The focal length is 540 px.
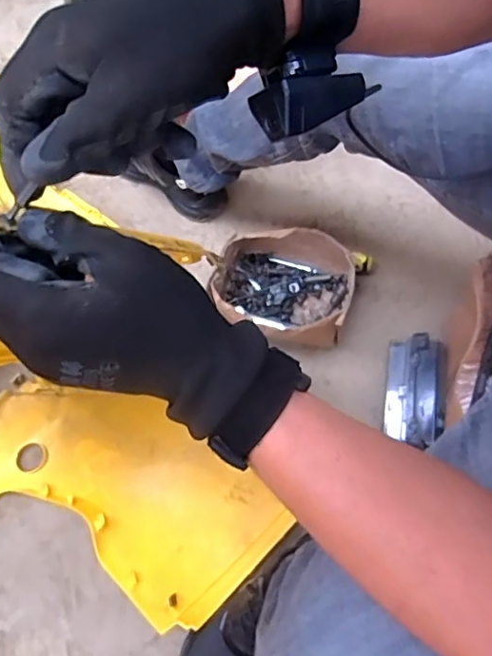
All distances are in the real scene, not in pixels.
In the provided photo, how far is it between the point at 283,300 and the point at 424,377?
0.822ft

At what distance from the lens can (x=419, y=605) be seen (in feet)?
0.805

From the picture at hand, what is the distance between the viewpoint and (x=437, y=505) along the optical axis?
10.21 inches

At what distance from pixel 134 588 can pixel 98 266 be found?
1.914ft

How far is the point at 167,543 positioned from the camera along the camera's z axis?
765mm

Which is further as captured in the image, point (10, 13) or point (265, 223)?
point (10, 13)

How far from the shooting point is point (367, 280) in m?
0.890

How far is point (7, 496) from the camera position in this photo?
81.8 cm

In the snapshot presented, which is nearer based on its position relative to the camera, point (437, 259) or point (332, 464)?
point (332, 464)

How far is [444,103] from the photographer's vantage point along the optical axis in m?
0.502

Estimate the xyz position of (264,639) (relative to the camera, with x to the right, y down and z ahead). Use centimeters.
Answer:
(1.2, 18.0, 33.2)

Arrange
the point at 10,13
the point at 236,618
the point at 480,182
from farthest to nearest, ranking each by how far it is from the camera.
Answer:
the point at 10,13 → the point at 236,618 → the point at 480,182

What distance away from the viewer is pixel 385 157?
570 mm

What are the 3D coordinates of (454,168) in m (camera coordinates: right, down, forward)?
(0.210, -0.160, 0.520)

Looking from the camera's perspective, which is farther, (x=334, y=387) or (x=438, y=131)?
(x=334, y=387)

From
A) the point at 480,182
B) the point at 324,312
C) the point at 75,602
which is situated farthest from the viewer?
the point at 324,312

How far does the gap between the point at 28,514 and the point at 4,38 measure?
938 mm

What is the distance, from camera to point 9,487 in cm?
80.8

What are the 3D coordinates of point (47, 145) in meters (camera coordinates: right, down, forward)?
(-0.091, -0.085, 0.253)

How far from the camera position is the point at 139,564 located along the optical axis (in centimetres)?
74.2

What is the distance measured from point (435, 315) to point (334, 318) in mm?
197

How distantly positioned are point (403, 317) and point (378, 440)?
2.044 feet

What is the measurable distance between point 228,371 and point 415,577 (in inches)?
4.86
